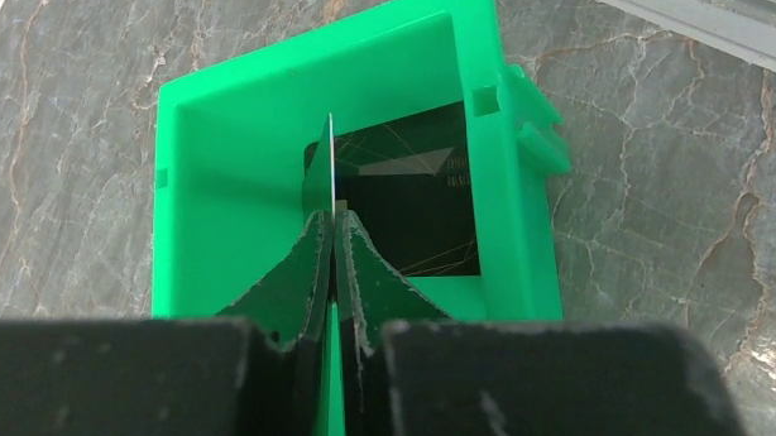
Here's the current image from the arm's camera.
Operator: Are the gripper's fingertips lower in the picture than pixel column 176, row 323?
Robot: nope
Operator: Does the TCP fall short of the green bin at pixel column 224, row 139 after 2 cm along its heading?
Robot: yep
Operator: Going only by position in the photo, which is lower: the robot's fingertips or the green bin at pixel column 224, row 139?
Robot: the robot's fingertips
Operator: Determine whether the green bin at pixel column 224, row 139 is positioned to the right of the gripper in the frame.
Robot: nope
